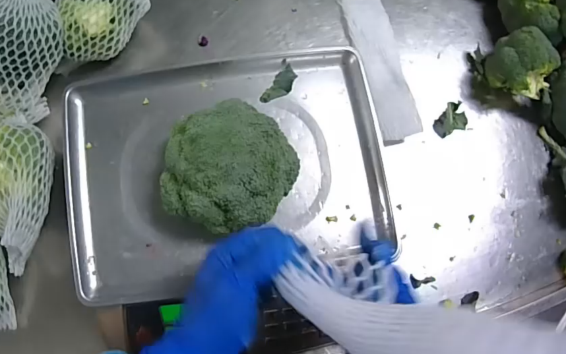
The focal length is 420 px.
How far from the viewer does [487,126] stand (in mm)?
587

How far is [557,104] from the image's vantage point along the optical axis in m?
0.559

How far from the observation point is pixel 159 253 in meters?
0.401

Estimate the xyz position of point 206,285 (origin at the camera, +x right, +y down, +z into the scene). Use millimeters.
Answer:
(-52, 75, 278)

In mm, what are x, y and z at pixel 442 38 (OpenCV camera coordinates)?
(264, -223, 616)

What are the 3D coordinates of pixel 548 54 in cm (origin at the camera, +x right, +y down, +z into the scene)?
(39.7, -17.9, 50.1)

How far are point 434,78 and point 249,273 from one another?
1.532ft

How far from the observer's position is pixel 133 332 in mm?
421

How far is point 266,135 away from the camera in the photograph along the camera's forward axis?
350 millimetres

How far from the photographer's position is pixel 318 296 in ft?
0.853

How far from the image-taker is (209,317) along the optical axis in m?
0.271

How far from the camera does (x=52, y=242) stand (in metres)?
0.515

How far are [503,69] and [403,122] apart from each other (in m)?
0.185

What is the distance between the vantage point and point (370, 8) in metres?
0.594
